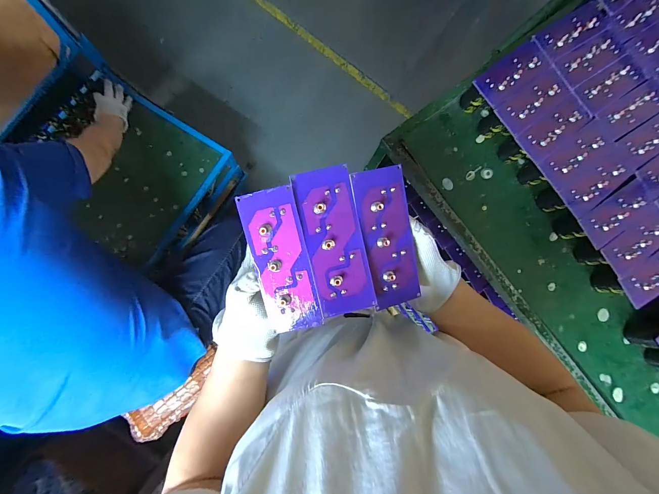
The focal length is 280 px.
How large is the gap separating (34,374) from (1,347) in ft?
0.216

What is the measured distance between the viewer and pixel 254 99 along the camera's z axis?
1630 mm

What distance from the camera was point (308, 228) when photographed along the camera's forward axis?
263 mm

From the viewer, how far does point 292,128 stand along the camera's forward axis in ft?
5.368

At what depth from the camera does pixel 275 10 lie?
157.3cm

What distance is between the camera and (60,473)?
92.3 centimetres

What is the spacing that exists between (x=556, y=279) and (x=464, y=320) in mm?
280

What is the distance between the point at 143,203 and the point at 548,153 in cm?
112.9

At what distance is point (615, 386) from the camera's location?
1.551 ft

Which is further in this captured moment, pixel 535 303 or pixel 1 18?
pixel 1 18

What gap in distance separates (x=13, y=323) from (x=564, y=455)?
67.0 centimetres

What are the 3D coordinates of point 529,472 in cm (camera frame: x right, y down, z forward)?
(11.8, 13.3, 16.7)

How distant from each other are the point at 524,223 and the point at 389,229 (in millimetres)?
345

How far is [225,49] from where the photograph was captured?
5.059 feet

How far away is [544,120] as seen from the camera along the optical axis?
447 mm

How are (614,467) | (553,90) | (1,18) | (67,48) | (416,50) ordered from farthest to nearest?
(416,50)
(67,48)
(1,18)
(553,90)
(614,467)

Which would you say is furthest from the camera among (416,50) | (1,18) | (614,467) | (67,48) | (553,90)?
(416,50)

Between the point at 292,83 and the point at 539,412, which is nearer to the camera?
the point at 539,412

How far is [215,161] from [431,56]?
1.590 metres

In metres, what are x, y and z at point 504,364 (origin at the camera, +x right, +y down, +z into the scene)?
(0.194, 0.130, 0.313)

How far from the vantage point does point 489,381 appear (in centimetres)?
21.8

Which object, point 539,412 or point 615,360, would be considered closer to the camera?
point 539,412

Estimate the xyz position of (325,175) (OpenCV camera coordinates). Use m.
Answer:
(-0.004, -0.067, 0.262)
